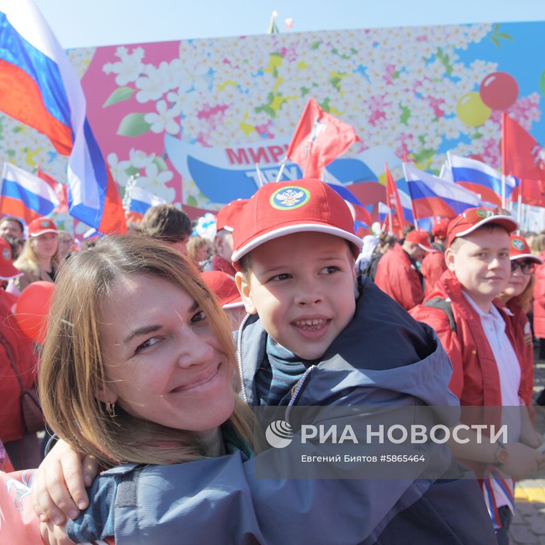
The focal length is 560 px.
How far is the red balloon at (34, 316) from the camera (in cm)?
262.7
